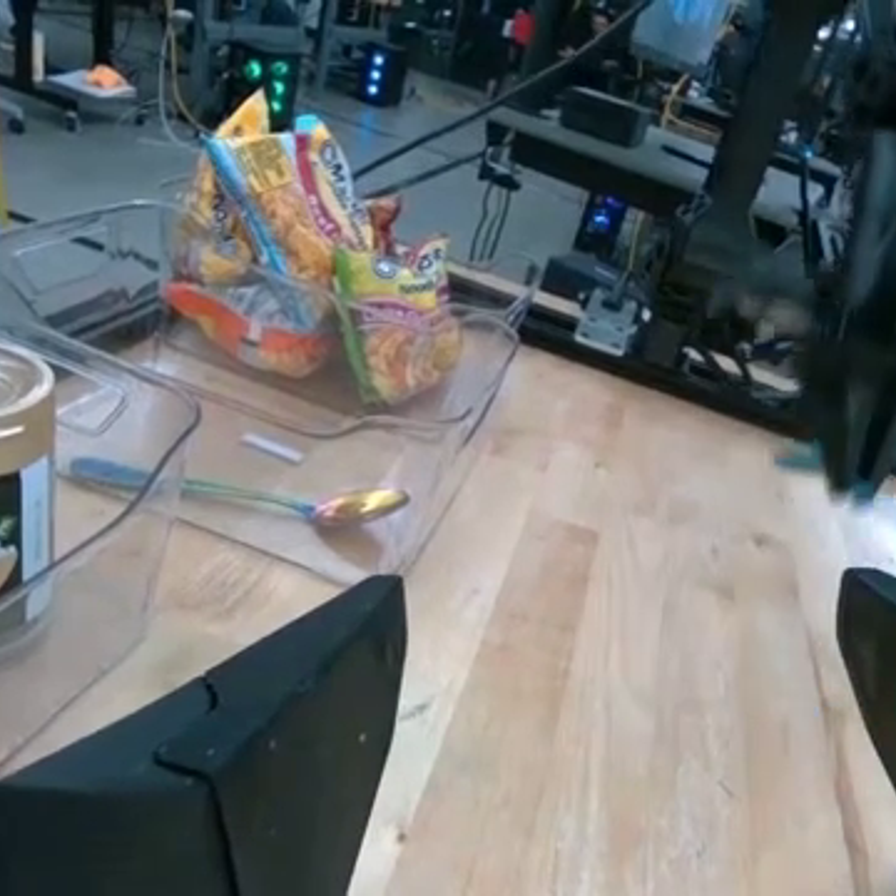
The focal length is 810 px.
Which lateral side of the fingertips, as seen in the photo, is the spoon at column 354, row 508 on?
Left.
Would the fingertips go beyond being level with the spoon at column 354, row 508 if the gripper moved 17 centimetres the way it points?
No.
